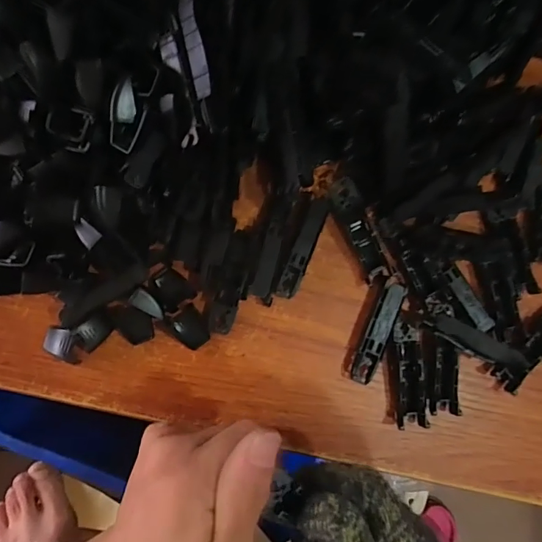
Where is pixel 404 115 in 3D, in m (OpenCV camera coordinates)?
(0.071, -0.083, 0.232)

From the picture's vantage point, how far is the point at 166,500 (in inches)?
6.48

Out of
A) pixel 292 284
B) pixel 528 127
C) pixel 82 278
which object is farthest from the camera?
pixel 528 127

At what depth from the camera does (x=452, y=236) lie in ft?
0.909

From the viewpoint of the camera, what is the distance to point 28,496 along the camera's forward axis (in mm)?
399

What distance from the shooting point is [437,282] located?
0.264 meters

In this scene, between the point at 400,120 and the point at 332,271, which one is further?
the point at 332,271

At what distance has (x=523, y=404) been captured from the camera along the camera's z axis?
0.907 feet

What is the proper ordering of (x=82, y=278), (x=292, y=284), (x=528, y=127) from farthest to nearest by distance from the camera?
(x=528, y=127) → (x=292, y=284) → (x=82, y=278)

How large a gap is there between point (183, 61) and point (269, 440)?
0.170m

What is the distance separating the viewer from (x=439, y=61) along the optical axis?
0.779 ft

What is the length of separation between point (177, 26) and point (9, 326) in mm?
177

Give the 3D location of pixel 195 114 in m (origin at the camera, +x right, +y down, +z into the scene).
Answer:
(-0.036, -0.074, 0.204)

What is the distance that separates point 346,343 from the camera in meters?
0.264

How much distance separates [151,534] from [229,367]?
0.100m

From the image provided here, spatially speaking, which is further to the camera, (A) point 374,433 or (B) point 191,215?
(A) point 374,433

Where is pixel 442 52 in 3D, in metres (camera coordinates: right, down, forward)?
(0.094, -0.120, 0.237)

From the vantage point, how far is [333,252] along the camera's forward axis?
0.878 feet

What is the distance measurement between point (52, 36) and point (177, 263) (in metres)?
0.124

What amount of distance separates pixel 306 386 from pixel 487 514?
910 millimetres

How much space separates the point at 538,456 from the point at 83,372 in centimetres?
28.2

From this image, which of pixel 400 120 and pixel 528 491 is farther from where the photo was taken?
pixel 528 491

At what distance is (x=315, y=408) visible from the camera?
0.845 ft
